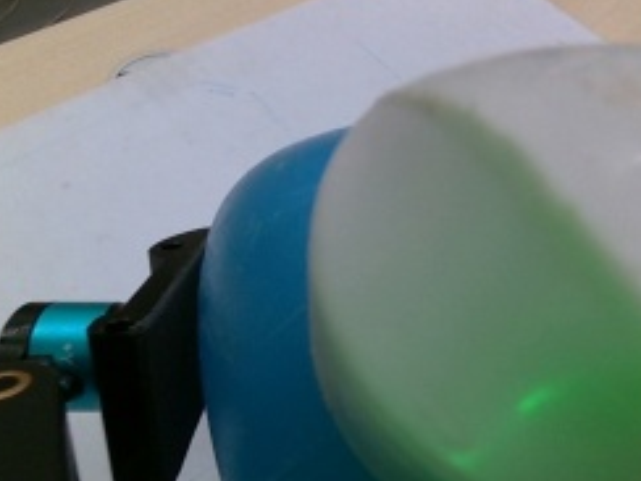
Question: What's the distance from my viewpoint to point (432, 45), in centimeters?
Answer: 33.0

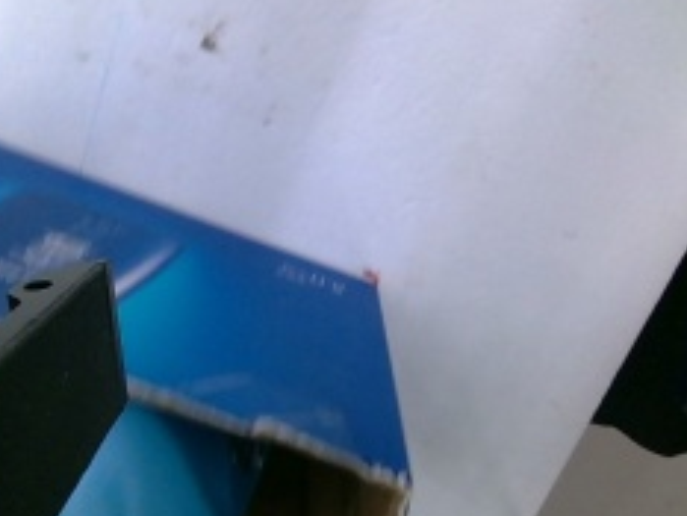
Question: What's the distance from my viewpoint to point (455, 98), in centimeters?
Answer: 30.2

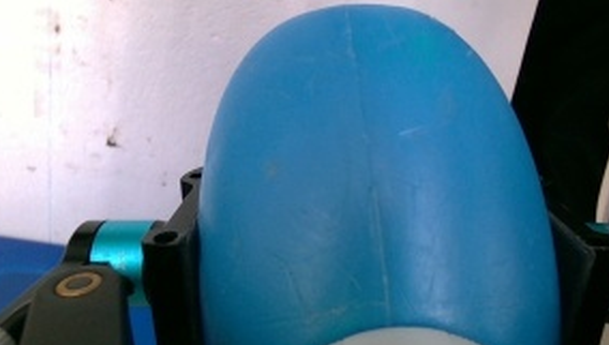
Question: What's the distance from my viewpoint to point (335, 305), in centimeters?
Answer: 6.7

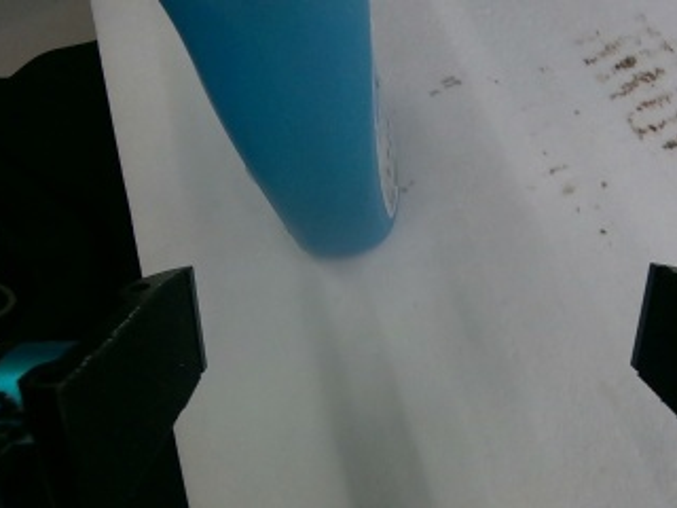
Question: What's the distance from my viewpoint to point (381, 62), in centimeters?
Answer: 22.6

